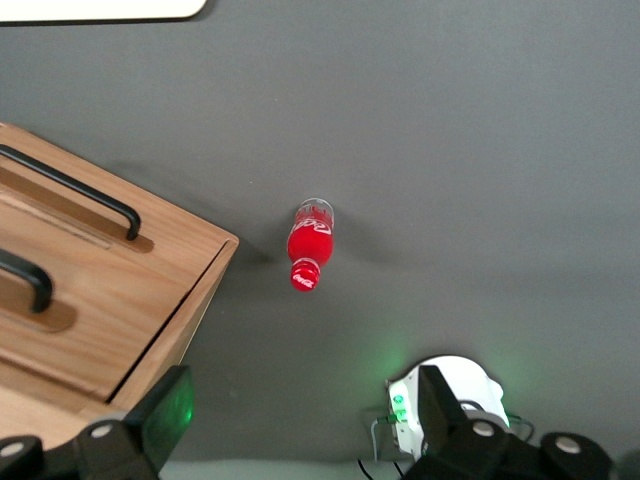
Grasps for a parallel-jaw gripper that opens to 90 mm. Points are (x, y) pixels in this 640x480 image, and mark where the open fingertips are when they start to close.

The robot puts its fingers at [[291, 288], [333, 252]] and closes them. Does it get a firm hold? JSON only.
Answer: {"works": true}

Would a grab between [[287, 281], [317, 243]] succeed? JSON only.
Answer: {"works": true}

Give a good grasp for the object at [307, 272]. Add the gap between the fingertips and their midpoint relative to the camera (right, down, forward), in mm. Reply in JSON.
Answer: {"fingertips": [[282, 262], [330, 268]], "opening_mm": 49, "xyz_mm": [-19, 26, 397]}

